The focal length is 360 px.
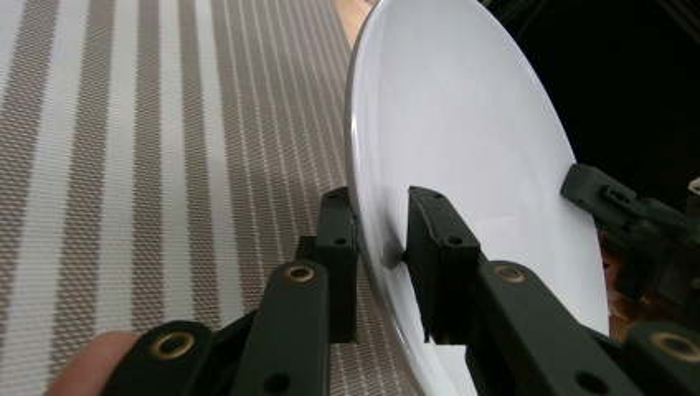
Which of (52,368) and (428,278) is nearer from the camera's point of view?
(428,278)

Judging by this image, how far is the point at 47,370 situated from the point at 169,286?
4.5 centimetres

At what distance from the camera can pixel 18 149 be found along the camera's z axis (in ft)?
0.440

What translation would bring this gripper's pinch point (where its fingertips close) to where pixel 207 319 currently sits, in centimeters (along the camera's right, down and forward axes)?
(-7.0, 4.4, 3.8)

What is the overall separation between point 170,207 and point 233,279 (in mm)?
44

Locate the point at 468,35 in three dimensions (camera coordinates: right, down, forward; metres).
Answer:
(0.064, -0.088, 0.192)

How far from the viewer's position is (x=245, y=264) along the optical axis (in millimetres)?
175

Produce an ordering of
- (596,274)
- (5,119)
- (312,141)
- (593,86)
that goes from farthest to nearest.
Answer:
(593,86), (312,141), (596,274), (5,119)

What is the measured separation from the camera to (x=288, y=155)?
23.2 cm

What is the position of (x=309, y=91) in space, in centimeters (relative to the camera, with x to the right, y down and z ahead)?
(-3.2, -8.4, 28.3)

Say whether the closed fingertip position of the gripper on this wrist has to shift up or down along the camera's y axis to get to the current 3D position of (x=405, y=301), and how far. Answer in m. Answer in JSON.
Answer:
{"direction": "down", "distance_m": 0.020}

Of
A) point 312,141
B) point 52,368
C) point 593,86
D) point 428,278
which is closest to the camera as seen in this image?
point 428,278

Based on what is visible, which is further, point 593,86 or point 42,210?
point 593,86

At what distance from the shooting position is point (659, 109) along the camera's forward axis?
1.145 m

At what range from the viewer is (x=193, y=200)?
173 millimetres

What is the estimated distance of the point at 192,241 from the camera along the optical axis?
163 mm

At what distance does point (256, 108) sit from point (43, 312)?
0.155m

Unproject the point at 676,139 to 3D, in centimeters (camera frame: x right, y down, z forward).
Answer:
(101.1, -18.3, 110.4)

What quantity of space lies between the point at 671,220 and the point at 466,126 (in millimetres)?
126

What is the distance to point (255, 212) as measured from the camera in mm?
194

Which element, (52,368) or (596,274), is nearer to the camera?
(52,368)

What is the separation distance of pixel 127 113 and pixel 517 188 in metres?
0.212

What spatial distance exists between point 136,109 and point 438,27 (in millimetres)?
156

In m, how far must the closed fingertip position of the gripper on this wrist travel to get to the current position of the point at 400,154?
0.046

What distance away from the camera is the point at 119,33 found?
187mm

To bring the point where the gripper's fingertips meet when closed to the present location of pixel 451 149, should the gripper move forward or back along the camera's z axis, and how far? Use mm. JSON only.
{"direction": "forward", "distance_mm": 71}

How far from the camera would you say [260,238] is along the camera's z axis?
18.9 cm
